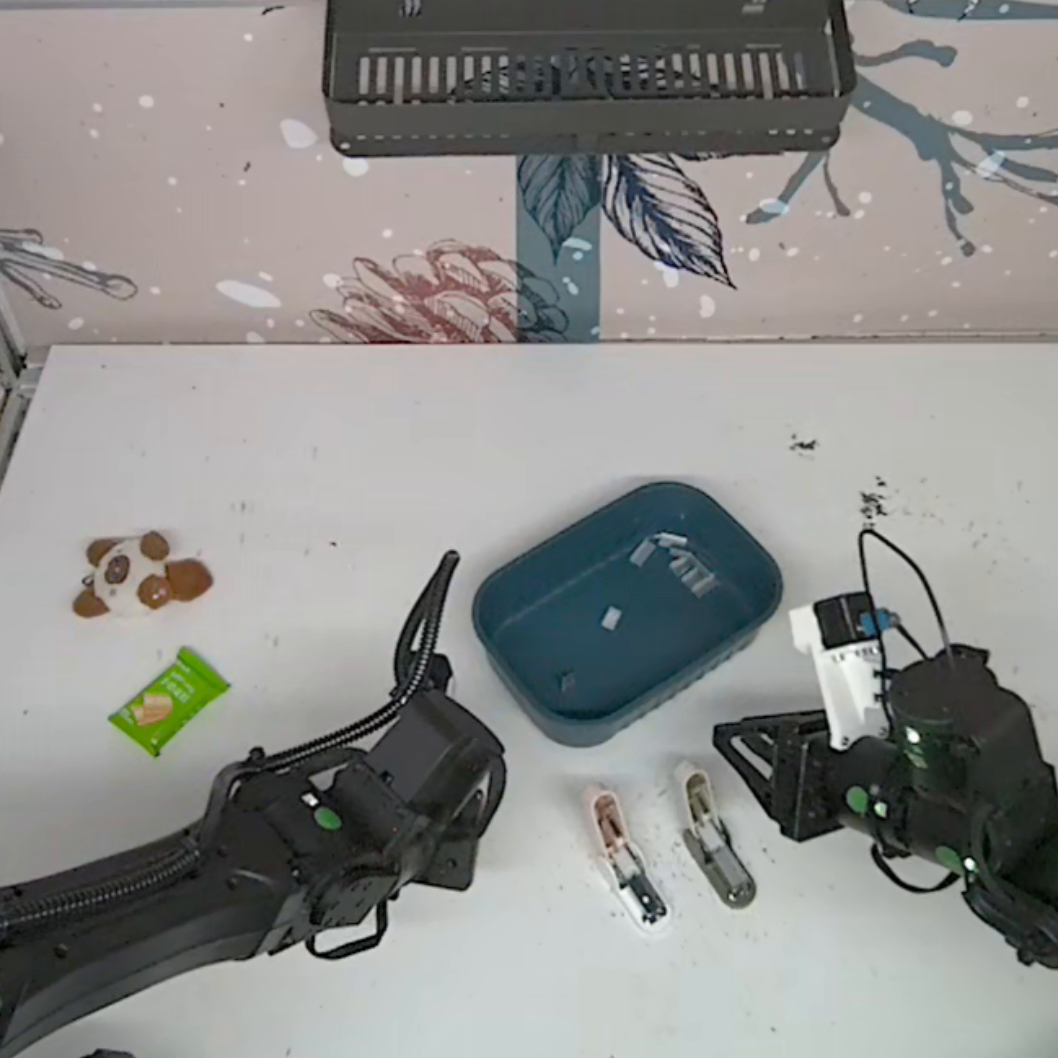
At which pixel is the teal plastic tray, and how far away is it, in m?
(639, 597), 1.041 m
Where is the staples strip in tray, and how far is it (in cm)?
(675, 550), 106.3 cm
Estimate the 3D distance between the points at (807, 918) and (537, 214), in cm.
67.5
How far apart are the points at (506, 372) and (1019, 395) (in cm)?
52.3
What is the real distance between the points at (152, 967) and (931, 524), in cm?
80.6
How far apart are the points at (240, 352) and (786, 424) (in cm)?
56.9
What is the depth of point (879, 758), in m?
0.708
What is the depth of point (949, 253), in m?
1.204
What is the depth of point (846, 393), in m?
1.190
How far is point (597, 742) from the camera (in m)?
0.938
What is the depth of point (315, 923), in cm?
62.0
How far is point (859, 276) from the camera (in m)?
1.223
